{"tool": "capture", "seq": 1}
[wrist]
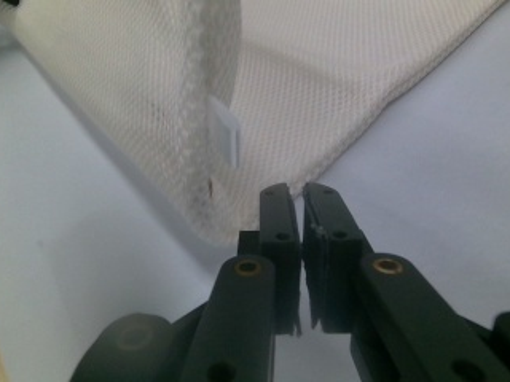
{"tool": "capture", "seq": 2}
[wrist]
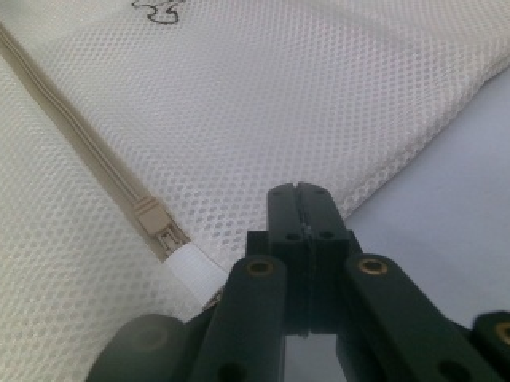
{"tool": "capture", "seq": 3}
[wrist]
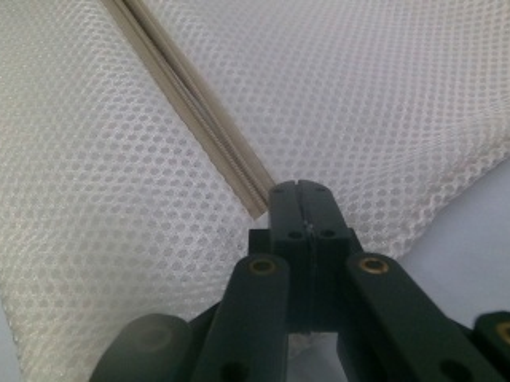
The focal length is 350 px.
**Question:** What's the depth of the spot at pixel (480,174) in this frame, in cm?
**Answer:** 9.9 centimetres

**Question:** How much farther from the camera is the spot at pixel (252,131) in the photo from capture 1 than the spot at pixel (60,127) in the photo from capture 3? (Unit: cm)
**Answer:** 9.0 centimetres

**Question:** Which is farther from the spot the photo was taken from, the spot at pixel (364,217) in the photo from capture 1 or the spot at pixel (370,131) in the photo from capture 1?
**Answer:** the spot at pixel (370,131) in the photo from capture 1

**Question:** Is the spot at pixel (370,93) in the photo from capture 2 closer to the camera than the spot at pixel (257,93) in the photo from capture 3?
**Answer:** no

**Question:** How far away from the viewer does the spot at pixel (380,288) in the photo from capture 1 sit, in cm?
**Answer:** 6.0 centimetres

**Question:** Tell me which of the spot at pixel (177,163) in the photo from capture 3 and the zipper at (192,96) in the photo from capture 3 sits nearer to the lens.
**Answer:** the spot at pixel (177,163) in the photo from capture 3

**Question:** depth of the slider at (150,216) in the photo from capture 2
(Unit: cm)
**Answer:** 14.1 centimetres

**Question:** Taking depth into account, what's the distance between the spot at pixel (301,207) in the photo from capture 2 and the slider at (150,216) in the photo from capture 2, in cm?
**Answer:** 7.4 centimetres

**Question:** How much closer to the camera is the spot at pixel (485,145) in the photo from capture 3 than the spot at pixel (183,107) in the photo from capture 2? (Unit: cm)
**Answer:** 8.5 centimetres

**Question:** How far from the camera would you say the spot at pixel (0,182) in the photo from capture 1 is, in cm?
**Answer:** 24.6 centimetres

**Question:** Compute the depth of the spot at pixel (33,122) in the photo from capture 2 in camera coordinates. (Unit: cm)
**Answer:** 18.8 centimetres

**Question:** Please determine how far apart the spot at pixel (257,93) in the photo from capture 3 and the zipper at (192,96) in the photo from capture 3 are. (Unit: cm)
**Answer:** 2.3 centimetres

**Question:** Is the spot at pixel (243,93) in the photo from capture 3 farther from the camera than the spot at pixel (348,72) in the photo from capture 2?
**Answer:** no

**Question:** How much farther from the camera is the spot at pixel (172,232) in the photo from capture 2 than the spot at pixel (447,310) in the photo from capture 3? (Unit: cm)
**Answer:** 3.3 centimetres

